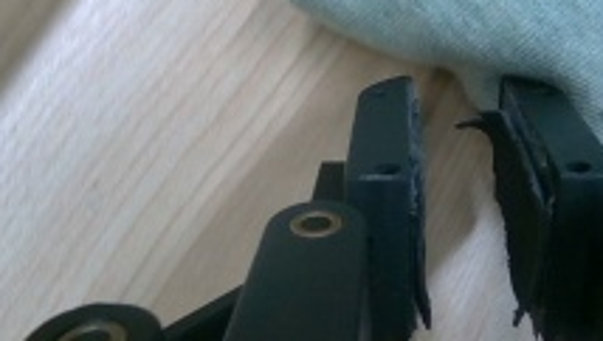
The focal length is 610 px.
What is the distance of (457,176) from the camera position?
0.373ft

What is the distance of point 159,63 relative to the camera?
0.366ft

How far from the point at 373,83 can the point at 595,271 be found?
56 millimetres

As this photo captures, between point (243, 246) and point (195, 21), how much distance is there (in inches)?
1.61

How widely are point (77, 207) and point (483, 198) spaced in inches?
2.77

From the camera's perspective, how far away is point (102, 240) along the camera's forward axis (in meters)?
0.11

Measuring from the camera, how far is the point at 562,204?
0.234 ft

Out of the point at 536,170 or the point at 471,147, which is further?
the point at 471,147

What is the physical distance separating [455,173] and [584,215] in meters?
0.04

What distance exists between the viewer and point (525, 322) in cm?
11.2

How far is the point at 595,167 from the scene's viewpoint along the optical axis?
0.07 metres

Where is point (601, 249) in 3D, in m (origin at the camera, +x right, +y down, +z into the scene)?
(0.038, 0.010, 0.073)

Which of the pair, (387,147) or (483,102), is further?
(483,102)

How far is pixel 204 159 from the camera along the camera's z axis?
11.0cm

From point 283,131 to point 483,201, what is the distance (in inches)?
1.57

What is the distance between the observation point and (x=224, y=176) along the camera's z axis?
0.11 metres

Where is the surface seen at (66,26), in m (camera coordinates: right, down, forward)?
(-0.039, -0.025, 0.111)

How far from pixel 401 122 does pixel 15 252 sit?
0.213ft

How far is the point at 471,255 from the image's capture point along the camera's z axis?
0.11 m

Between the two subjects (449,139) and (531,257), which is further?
(449,139)

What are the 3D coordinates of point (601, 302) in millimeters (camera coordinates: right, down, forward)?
(38, 17, 74)
